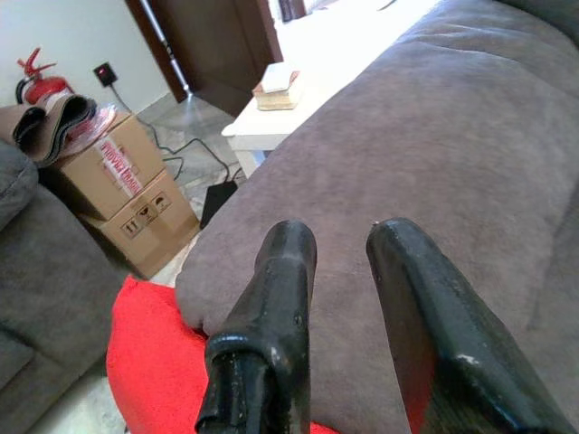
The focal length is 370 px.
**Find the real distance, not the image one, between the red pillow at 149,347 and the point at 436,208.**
~25.8 centimetres.

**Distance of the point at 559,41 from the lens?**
~44.1 centimetres.

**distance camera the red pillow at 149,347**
~30.7 centimetres.

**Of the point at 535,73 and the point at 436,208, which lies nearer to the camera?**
The point at 436,208.

